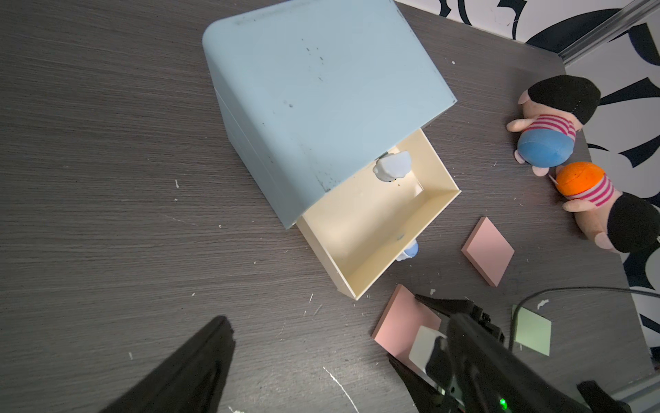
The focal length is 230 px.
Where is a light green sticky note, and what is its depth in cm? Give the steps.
Position in the image: (532, 326)
Edges: (528, 347), (541, 316)
Apparent size = √((541 - 528)² + (347 - 316)²) = 34 px
Actual size ≈ 5.6 cm
Depth = focal length · actual size / apparent size = 230 · 5.6 / 34 = 37.9 cm
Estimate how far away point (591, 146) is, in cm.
63.8
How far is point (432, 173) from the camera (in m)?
0.290
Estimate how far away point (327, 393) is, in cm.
27.2
